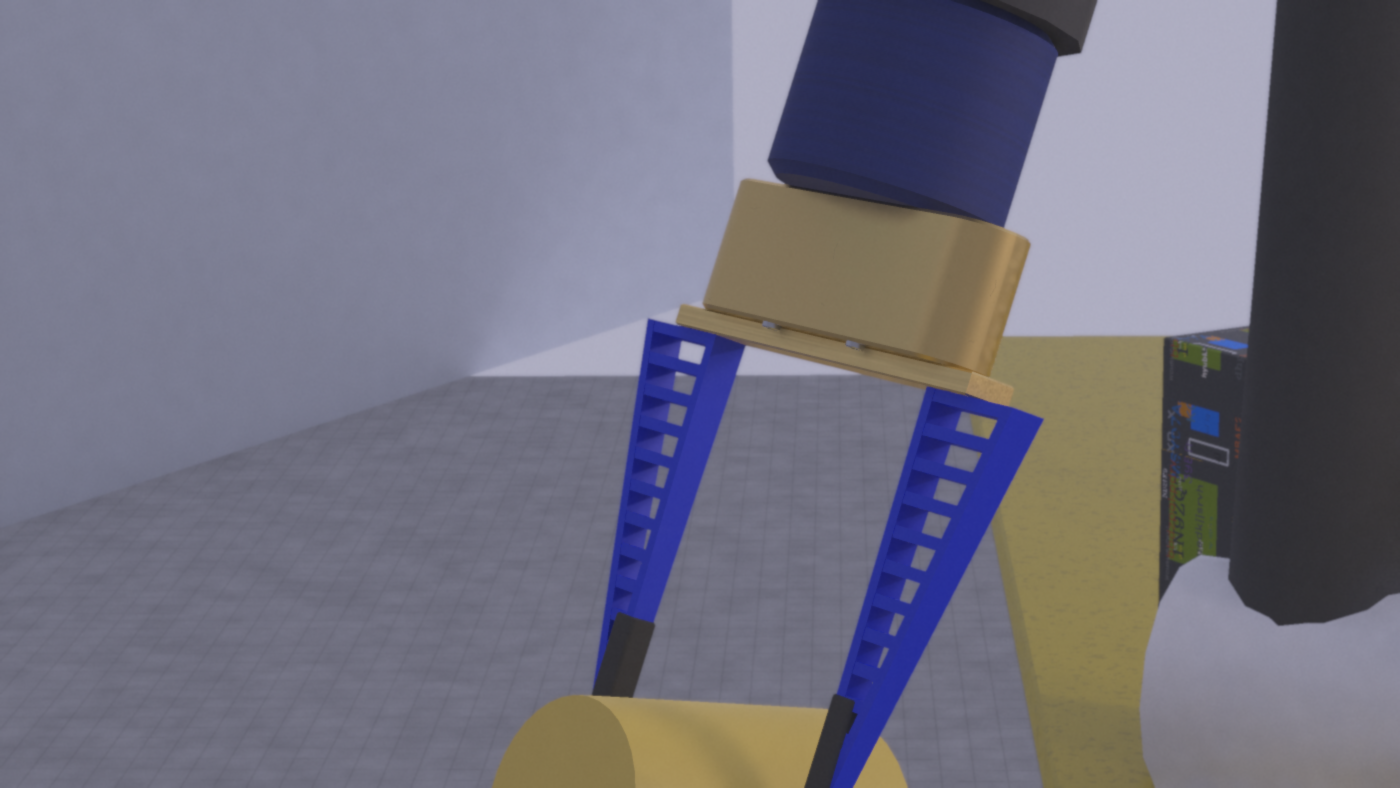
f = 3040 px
Camera-to-point at (1353, 674) range? No need to be exact. 1.14 m
Is the point at (857, 505) at less than 2.4 m from the camera? no
Is the point at (596, 273) less than 10 m away from where the picture was taken? yes
What's the camera depth reading for the point at (926, 153)? No need to be exact. 0.75 m
Range to the point at (1362, 9)? No need to be exact. 1.14 m
Let me know the depth of the point at (314, 281). No need to be exact. 5.17 m
What's the distance to the point at (1230, 677) from the camera position? No need to be exact. 1.16 m
